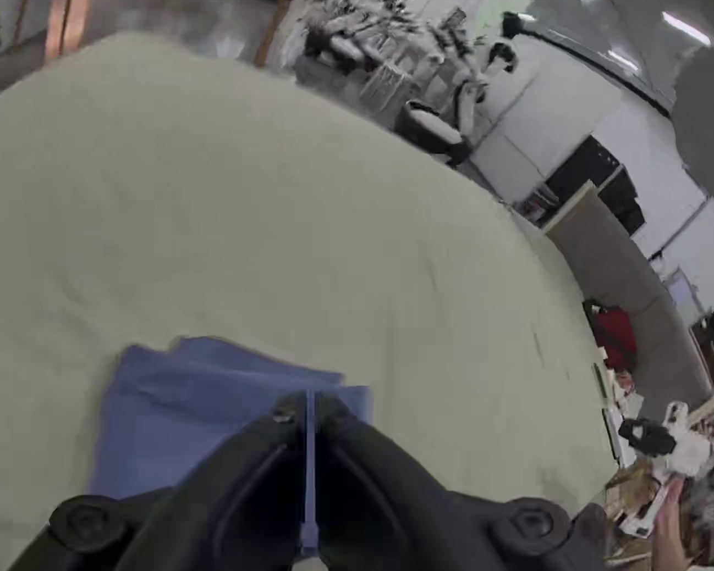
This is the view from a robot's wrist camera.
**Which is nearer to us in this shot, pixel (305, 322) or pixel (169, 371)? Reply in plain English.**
Should be pixel (169, 371).

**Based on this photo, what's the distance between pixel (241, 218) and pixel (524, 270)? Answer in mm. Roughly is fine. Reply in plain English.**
About 855 millimeters.

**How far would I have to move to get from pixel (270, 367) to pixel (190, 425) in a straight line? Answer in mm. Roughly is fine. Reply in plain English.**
The distance is about 97 millimeters.

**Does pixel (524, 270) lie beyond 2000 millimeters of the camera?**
No

